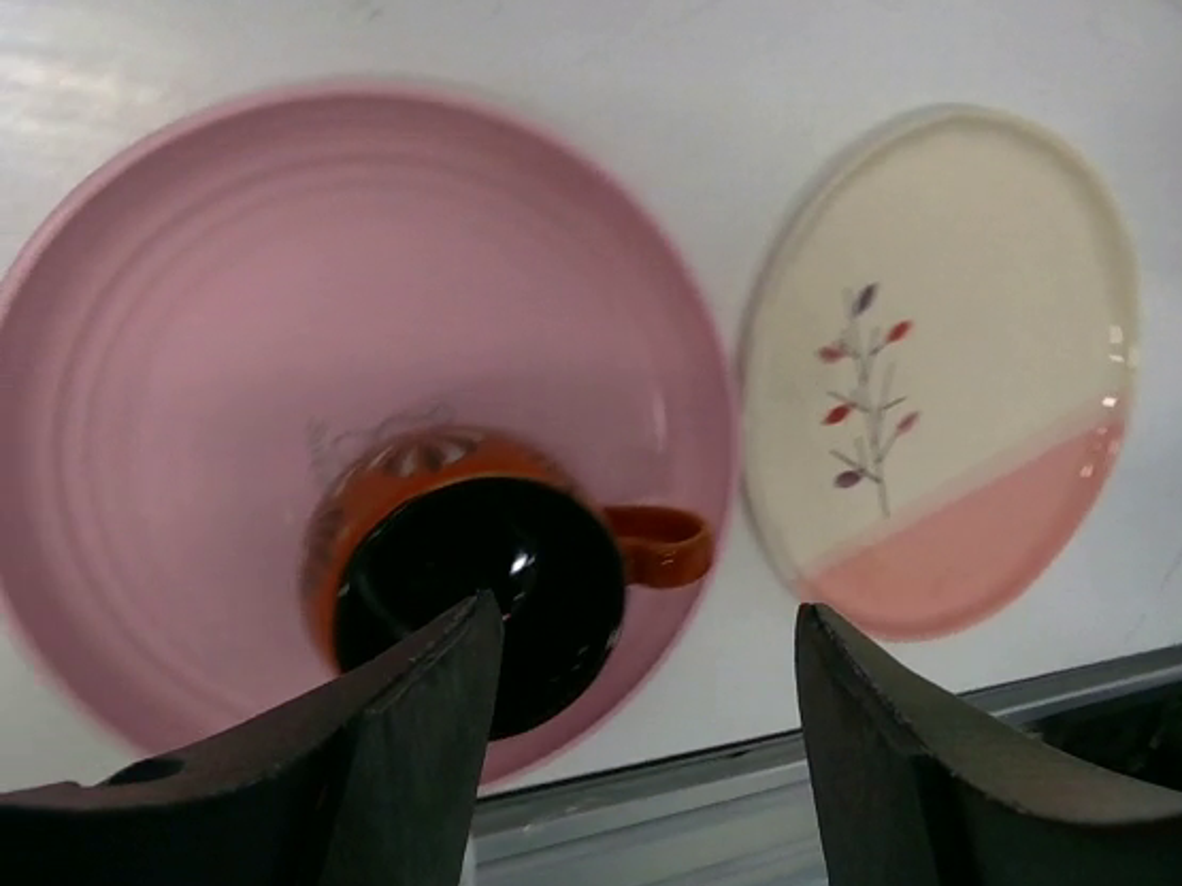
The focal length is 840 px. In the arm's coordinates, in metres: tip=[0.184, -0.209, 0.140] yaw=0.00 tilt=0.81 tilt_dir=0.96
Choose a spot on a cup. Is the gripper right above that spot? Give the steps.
Cup: at (448, 512)
Where the gripper would land: (510, 524)
Offset right in the image ~ -0.015 m
Offset up in the image ~ 0.006 m
Image right, in the arm's axes = (cos(yaw), sin(yaw)) = (cos(0.00), sin(0.00)) = (1.000, 0.000)
Image up, in the arm's axes = (-sin(yaw), cos(yaw)) = (0.000, 1.000)
Move = offset right * image right + offset up * image up = -0.015 * (1.000, 0.000) + 0.006 * (0.000, 1.000) = (-0.015, 0.006) m
Target = tip + move = (0.184, -0.209) + (-0.015, 0.006) = (0.169, -0.203) m
Distance to move = sqrt((-0.015)**2 + 0.006**2) = 0.016 m
Lined up (within 0.02 m)? 0.016 < 0.02, so yes
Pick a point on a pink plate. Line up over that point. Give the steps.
Pink plate: at (320, 267)
Where the gripper would land: (510, 524)
Offset right in the image ~ -0.031 m
Offset up in the image ~ 0.064 m
Image right, in the arm's axes = (cos(yaw), sin(yaw)) = (cos(0.00), sin(0.00)) = (1.000, 0.000)
Image up, in the arm's axes = (-sin(yaw), cos(yaw)) = (0.000, 1.000)
Move = offset right * image right + offset up * image up = -0.031 * (1.000, 0.000) + 0.064 * (0.000, 1.000) = (-0.031, 0.064) m
Target = tip + move = (0.184, -0.209) + (-0.031, 0.064) = (0.153, -0.145) m
Distance to move = sqrt((-0.031)**2 + 0.064**2) = 0.071 m
Already lined up (within 0.02 m)? 0.071 >= 0.02, so no
